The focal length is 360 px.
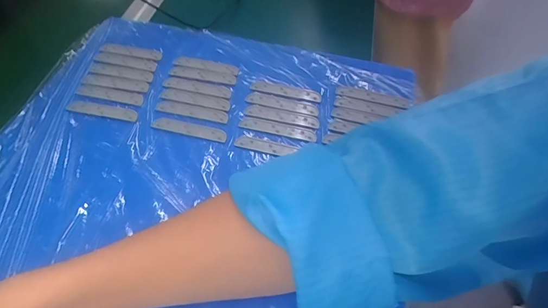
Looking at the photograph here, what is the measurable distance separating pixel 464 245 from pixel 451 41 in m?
0.725

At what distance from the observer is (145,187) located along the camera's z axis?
0.320 metres

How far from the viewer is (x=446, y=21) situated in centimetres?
69.1

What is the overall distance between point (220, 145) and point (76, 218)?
140mm

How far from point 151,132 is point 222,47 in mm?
148

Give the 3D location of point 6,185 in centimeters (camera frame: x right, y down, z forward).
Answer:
(-23.9, 2.8, 32.3)

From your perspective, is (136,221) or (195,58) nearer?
(136,221)

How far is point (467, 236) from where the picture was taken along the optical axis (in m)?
0.201

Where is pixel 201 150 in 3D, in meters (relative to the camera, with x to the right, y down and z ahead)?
(-0.071, -0.003, 0.350)

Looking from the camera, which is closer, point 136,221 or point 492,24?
point 136,221

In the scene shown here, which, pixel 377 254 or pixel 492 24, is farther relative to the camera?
pixel 492 24

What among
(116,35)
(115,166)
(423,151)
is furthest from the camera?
(116,35)

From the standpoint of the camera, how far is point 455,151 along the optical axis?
8.45 inches

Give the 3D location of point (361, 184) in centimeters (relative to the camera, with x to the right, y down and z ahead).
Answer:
(5.7, 2.0, 23.5)

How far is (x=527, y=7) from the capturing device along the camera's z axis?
0.867 m

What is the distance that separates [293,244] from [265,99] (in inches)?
8.66

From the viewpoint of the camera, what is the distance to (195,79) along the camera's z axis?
1.341ft

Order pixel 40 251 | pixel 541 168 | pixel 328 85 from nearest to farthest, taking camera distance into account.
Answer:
1. pixel 541 168
2. pixel 40 251
3. pixel 328 85

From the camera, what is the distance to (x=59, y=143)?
352 millimetres

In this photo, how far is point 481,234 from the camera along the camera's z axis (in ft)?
0.647

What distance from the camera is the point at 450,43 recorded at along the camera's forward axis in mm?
804

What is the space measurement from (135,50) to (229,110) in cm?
15.8

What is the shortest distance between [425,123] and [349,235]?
8.6 centimetres
